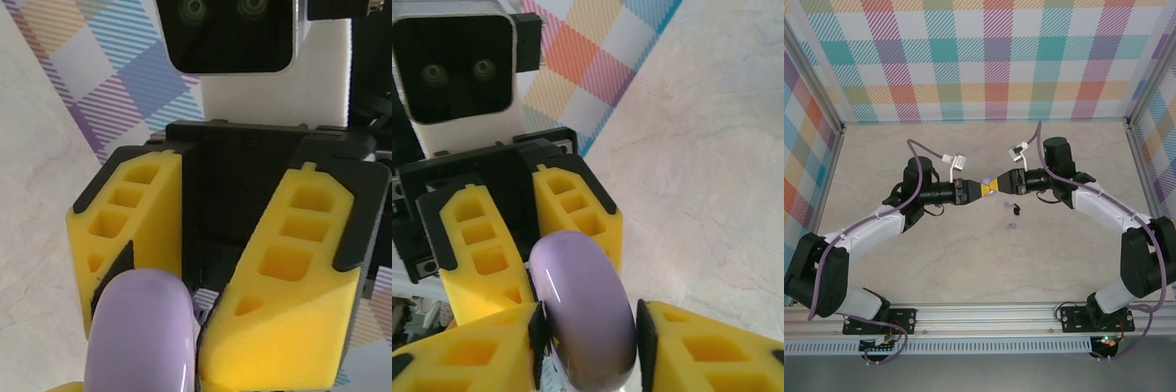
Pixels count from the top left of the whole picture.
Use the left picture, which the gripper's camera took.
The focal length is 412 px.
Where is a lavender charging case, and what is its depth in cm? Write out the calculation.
Position in the image: (137, 366)
Opposite edges: (84, 383), (194, 387)
Apparent size = sqrt((194 - 84)**2 + (387 - 383)**2) = 110 px
True size ~ 1.9 cm
Depth = focal length * true size / apparent size = 412 * 1.9 / 110 = 7.1 cm
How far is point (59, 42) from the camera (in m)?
0.682
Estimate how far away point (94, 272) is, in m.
0.105
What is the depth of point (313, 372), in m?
0.095
